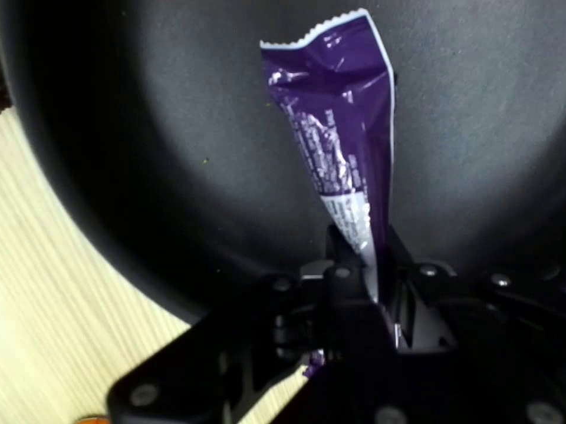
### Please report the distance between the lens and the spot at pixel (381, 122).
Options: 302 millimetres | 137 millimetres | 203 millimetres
137 millimetres

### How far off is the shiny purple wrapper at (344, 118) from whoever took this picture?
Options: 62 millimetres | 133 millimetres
133 millimetres

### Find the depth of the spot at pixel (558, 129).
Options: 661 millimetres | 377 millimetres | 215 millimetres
215 millimetres

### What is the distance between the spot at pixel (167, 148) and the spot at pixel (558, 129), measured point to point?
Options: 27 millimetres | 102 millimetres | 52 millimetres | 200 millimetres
200 millimetres

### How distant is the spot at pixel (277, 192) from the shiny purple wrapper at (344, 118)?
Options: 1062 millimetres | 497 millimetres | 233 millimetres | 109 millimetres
109 millimetres

